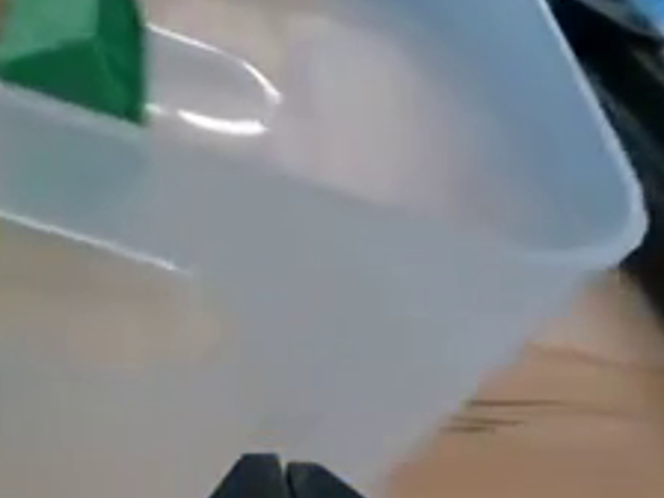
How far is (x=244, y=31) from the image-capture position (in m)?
0.310

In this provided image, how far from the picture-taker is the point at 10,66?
0.175 metres

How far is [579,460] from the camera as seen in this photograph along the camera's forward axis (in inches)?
8.23

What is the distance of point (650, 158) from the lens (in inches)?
12.19

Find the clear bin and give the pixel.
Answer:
(131, 241)

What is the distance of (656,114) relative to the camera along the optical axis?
0.351 m

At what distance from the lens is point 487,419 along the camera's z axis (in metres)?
0.207

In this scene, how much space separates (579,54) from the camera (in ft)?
1.235
